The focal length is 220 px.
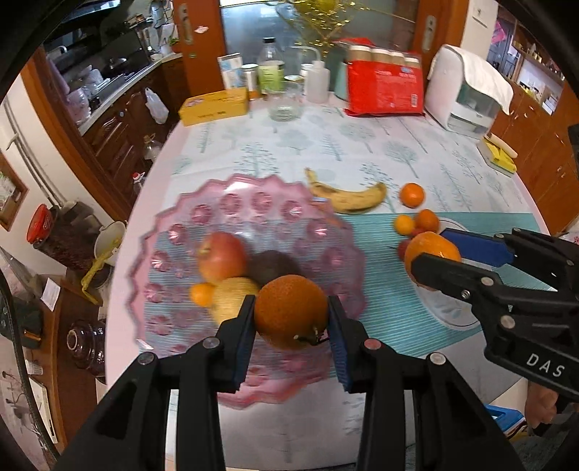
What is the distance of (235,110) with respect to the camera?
1.611 ft

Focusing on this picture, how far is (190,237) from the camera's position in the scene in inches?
11.35

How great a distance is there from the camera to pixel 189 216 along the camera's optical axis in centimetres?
28.6

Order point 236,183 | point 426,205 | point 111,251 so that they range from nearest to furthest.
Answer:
1. point 236,183
2. point 426,205
3. point 111,251

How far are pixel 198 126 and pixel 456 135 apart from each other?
79.5 centimetres

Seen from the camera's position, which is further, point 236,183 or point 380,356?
point 236,183

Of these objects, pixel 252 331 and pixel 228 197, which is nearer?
pixel 252 331

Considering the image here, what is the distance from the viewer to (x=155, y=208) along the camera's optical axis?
35.9cm

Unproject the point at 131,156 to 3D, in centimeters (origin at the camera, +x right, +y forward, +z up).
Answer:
(-106.5, 115.4, 60.5)

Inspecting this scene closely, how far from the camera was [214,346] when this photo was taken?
0.07 metres

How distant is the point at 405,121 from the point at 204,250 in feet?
2.07

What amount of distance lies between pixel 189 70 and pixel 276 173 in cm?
54.5

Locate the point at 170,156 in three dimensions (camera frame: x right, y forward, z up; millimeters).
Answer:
(-271, 434, 206)

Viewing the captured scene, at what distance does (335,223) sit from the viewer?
0.26 meters

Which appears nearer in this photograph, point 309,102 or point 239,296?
point 239,296

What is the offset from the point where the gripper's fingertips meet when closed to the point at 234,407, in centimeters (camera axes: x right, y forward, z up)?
(-4.8, 2.5, -10.8)

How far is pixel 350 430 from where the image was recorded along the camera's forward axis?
0.19 metres

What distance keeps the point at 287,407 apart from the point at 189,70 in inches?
34.63

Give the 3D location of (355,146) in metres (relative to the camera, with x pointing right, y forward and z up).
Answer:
(0.146, 0.436, 0.216)

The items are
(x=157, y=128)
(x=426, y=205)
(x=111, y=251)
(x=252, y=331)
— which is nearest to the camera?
(x=252, y=331)

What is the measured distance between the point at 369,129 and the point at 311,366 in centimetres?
52.6

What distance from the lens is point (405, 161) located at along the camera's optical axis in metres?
0.42

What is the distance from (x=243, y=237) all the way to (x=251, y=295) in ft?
0.66

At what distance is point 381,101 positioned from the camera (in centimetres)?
46.3

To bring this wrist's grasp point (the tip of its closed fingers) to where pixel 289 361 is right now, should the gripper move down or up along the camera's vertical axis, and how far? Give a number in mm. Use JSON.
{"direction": "down", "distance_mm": 82}

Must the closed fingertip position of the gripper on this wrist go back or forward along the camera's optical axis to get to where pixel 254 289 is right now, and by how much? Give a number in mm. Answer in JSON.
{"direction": "forward", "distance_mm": 91}

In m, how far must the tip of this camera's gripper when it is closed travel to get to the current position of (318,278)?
0.14
